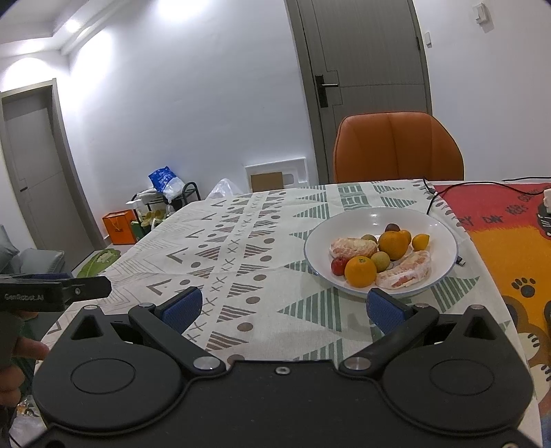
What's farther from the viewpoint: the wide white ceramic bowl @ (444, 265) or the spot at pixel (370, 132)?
The spot at pixel (370, 132)
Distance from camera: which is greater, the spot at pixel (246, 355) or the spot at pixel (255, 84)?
The spot at pixel (255, 84)
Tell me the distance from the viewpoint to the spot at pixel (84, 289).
6.3 in
